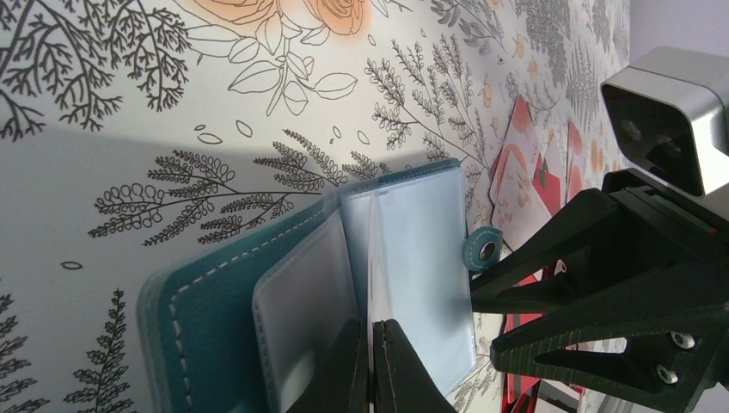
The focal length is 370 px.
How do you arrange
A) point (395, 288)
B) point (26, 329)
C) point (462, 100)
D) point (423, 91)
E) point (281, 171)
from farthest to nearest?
point (462, 100)
point (423, 91)
point (395, 288)
point (281, 171)
point (26, 329)

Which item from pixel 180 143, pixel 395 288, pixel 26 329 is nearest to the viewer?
pixel 26 329

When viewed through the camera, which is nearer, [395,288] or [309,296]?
[309,296]

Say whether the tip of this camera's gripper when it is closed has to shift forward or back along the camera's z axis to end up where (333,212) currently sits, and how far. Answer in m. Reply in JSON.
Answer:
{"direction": "forward", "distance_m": 0.019}

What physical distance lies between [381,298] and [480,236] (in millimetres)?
62

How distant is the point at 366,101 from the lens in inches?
5.34

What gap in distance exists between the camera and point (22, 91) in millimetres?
66

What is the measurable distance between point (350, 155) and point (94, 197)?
0.076m

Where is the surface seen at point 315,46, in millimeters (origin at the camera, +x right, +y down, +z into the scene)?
(-16, -50, 117)

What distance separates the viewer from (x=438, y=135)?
0.173 m

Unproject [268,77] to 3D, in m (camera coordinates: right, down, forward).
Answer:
(-0.027, -0.036, 0.105)

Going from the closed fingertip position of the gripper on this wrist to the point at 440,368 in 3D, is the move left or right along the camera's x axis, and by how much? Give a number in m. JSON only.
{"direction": "right", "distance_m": 0.029}

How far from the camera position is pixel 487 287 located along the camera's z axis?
17.1 centimetres

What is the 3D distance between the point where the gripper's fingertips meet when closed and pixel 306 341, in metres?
0.018

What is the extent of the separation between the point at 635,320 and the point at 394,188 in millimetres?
95

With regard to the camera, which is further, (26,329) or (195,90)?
(195,90)

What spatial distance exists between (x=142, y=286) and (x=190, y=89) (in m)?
0.047

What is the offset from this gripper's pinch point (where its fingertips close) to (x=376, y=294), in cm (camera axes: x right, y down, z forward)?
(0.2, -0.5, 2.9)

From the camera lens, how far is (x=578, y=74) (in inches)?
14.76

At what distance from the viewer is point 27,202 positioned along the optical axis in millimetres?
67

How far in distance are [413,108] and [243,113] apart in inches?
3.20

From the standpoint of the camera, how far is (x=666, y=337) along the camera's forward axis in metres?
0.136

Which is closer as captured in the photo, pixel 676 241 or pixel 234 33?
pixel 234 33

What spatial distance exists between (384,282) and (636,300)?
0.090m

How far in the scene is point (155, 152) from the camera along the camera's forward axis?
0.083m

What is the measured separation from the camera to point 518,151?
9.69 inches

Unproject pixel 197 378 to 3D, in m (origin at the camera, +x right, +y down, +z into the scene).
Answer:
(-0.035, 0.036, 0.077)
